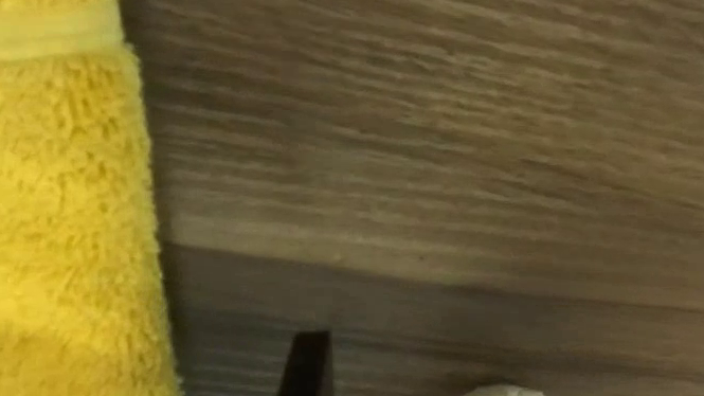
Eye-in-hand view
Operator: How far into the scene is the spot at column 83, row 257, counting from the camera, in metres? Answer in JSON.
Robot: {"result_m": 0.17}
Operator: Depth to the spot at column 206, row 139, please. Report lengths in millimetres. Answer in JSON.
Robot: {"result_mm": 170}
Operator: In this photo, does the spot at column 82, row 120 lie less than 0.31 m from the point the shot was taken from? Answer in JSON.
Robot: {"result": true}
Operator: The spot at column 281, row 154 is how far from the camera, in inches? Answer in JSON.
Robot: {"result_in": 7}
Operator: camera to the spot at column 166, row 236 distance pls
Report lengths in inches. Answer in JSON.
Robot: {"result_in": 7}
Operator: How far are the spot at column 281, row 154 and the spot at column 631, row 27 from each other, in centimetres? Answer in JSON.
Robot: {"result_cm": 8}
